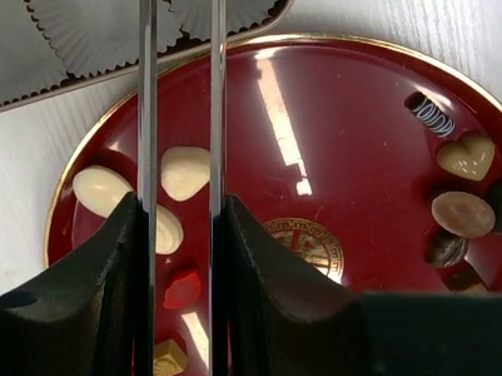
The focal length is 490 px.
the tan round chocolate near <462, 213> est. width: 3.3 centimeters
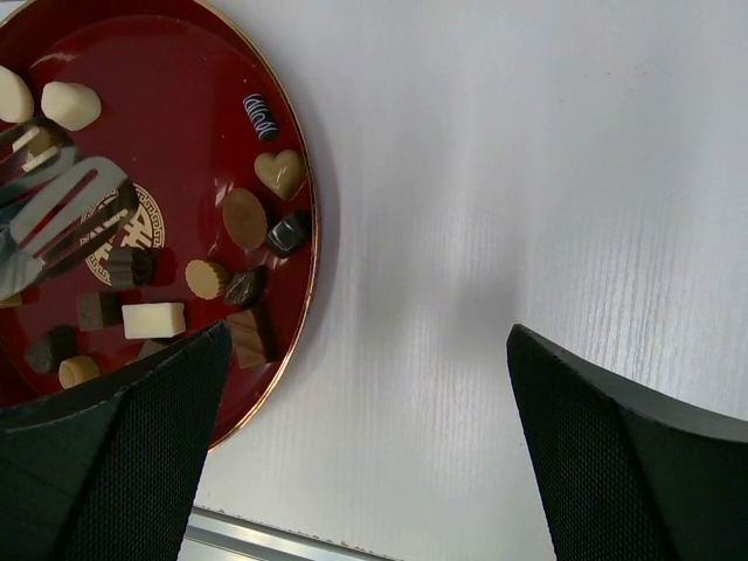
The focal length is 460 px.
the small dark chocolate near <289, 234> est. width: 1.6 centimeters
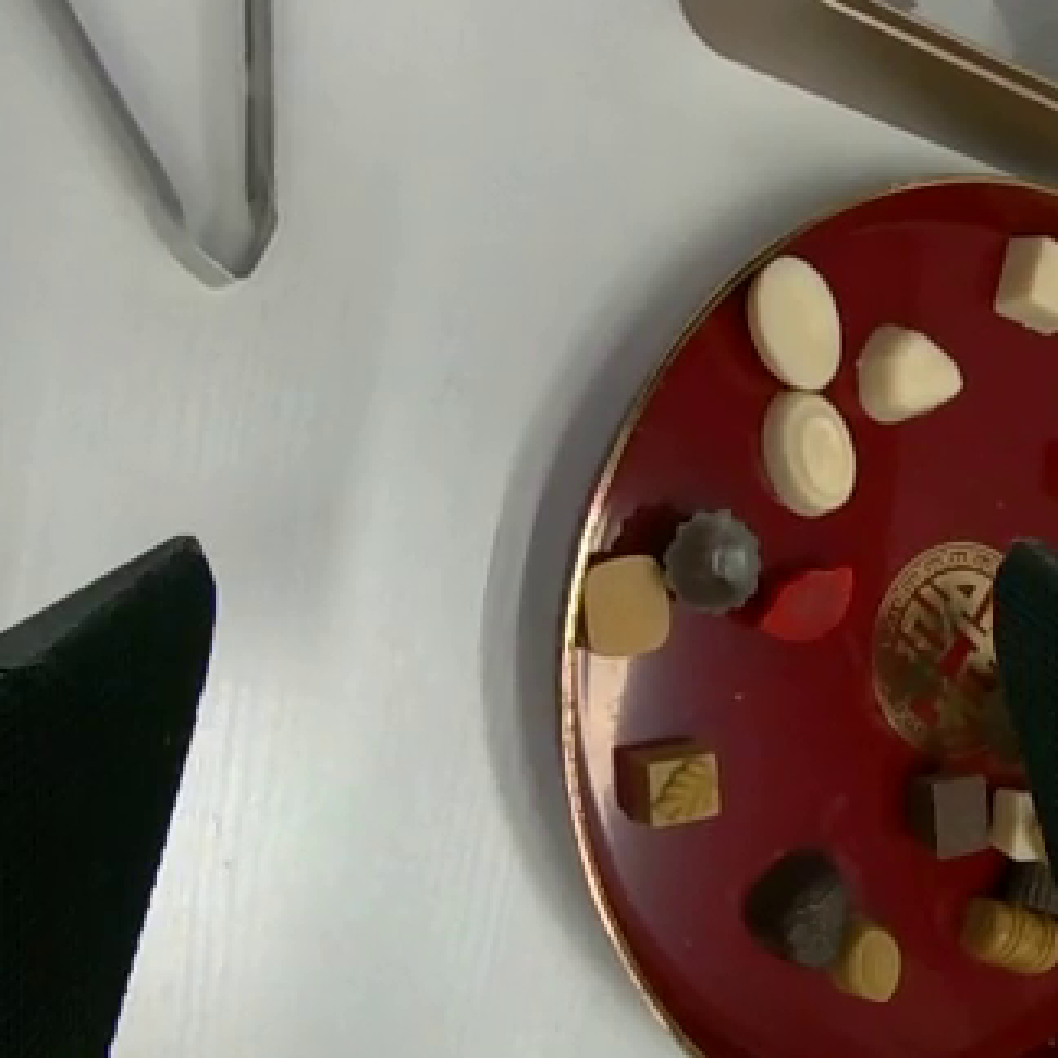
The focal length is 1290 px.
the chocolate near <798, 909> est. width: 2.9 centimeters
